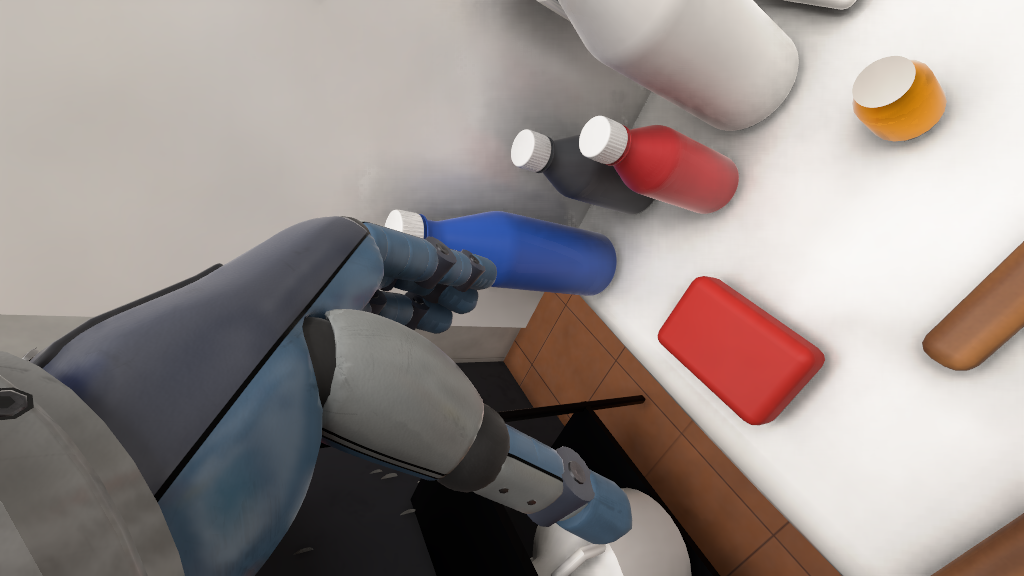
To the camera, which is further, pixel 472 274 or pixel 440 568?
pixel 440 568

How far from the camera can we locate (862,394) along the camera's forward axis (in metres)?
0.250

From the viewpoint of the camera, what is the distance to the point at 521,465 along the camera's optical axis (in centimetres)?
9.7

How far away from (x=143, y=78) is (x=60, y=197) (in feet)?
0.264

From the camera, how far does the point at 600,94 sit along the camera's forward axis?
358 millimetres

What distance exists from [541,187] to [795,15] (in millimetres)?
209

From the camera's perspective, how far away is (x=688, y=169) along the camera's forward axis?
0.903 ft

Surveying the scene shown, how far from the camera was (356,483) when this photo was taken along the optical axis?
1.048 meters

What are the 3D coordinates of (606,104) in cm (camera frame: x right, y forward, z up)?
(7.8, 36.7, 15.2)

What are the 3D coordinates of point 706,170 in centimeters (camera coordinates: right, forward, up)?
(12.6, 28.6, 7.6)

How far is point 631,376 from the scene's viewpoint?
1392 mm

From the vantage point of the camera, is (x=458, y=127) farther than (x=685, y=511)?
No

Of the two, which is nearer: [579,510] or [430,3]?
[579,510]

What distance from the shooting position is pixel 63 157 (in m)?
0.227

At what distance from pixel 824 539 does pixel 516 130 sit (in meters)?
0.336

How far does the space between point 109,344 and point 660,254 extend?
1.158 ft

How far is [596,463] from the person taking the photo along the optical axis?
1.134 metres

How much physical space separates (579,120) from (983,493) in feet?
1.076

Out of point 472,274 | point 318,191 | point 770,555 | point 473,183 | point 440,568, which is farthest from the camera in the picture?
point 770,555

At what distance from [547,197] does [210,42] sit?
256mm

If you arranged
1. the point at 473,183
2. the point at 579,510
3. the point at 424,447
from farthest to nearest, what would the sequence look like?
1. the point at 473,183
2. the point at 579,510
3. the point at 424,447

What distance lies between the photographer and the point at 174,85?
0.231 meters

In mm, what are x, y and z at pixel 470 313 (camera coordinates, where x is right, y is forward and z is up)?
(-41, 437, -25)
